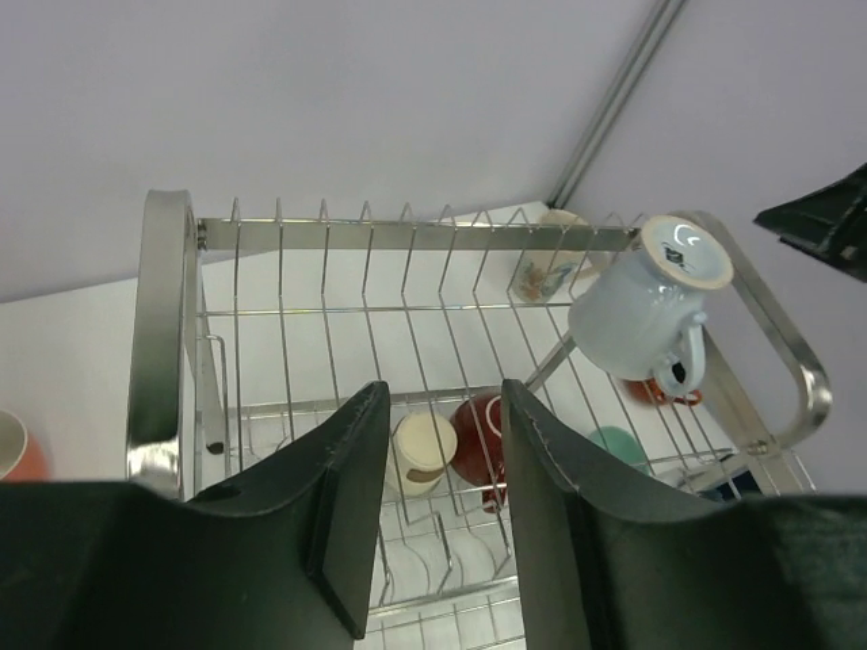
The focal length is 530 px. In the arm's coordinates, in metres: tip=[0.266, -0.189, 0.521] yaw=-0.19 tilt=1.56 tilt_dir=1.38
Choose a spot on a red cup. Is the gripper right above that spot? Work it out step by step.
Red cup: at (477, 420)
Going straight down, the gripper lands: below the picture
Error right in the picture ≈ 0.132 m
Error up in the picture ≈ 0.208 m
Picture right, in the arm's axes = (cos(yaw), sin(yaw)) = (cos(-0.19), sin(-0.19)) = (0.982, -0.189)
Picture up, in the arm's axes = (-sin(yaw), cos(yaw)) = (0.189, 0.982)
Move = error right × picture right + error up × picture up = 0.132 × (0.982, -0.189) + 0.208 × (0.189, 0.982) = (0.169, 0.179) m
New position = tip + move = (0.266, -0.189) + (0.169, 0.179) = (0.435, -0.010) m
Distance to move = √(0.169² + 0.179²) = 0.246 m
Lined up (within 0.02 m)? 0.246 ≥ 0.02, so no
